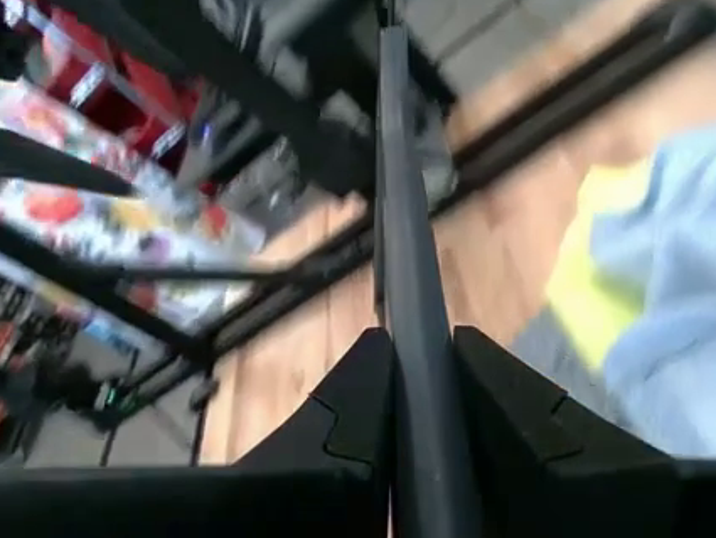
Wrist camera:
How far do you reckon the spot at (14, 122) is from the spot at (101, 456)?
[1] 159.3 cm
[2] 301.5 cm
[1]

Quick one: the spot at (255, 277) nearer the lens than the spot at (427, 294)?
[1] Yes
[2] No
[2]

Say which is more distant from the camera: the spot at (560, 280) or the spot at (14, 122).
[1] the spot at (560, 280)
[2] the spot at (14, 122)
[2]

